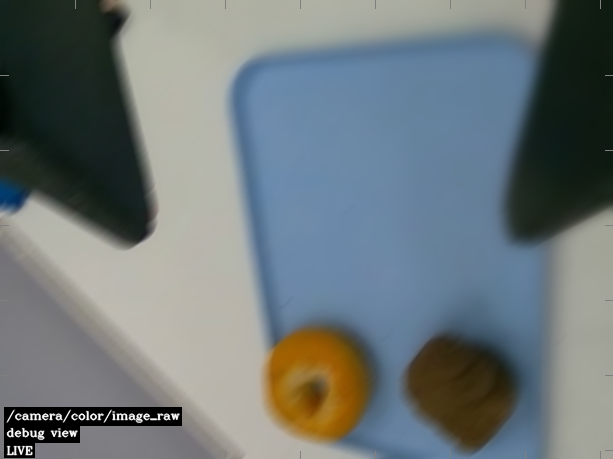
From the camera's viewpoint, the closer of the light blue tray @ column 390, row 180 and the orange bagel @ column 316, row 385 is the light blue tray.
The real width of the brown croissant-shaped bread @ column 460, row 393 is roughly 70 millimetres.
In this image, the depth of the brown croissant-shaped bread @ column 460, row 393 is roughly 401 millimetres.
